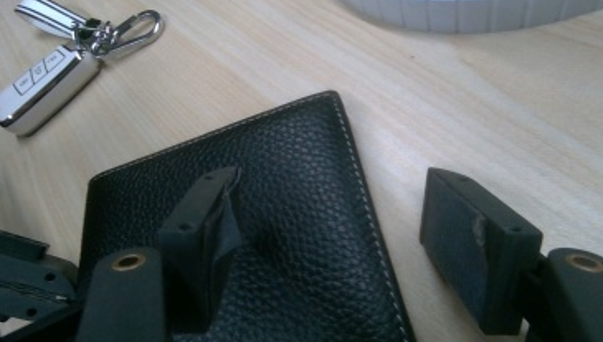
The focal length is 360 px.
Q1. Out of point (483, 227) and point (18, 192), which is closer in?
A1. point (483, 227)

Q2. Which one is more in the foreground, point (536, 103) or point (38, 209)?
A2. point (536, 103)

Q3. Who's farther from the camera here, point (253, 271) or point (448, 260)?
A3. point (253, 271)

Q4. Does point (470, 281) fall at a range of less than 1 inch from the camera? True or false?
A4. false

Q5. dist point (38, 209) to point (448, 260)? Give it in inches. Digits only.
A5. 7.8

Q6. dist point (253, 271) to point (470, 281)? Give it in inches. Digits only.
A6. 2.5

